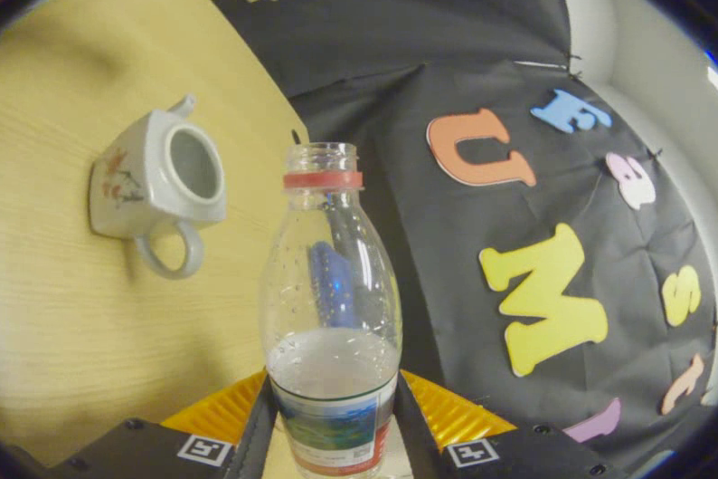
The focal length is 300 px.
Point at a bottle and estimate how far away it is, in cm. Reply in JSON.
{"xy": [327, 319], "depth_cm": 9.8}
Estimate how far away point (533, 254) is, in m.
0.623
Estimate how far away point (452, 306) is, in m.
0.655
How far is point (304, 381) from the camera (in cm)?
10.0
